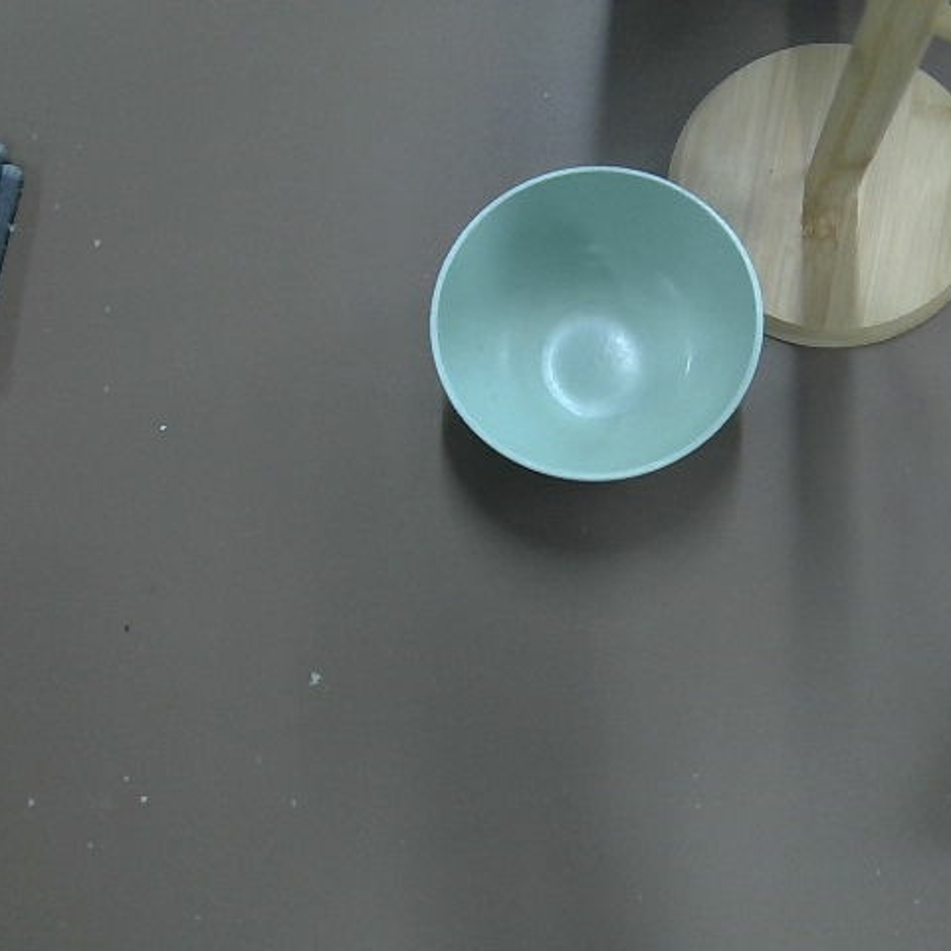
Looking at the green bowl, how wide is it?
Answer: around 5.3 inches
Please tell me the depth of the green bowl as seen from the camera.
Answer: around 16.6 inches
